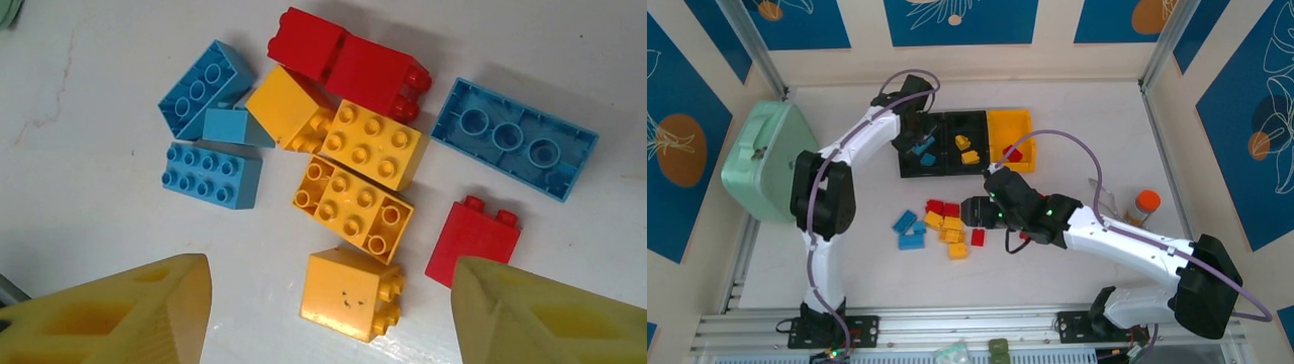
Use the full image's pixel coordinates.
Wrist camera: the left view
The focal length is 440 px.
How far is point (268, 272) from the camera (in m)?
0.267
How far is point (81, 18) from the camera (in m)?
0.394
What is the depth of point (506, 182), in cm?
21.1
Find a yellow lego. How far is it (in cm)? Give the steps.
Position in the image: (351, 294)
Edge pixels: (304, 279), (399, 308)
Apparent span = sqrt((399 - 304)^2 + (308 - 279)^2) = 99 px
Real span: about 5.1 cm
Depth = focal length * real span / apparent span = 440 * 5.1 / 99 = 22.7 cm
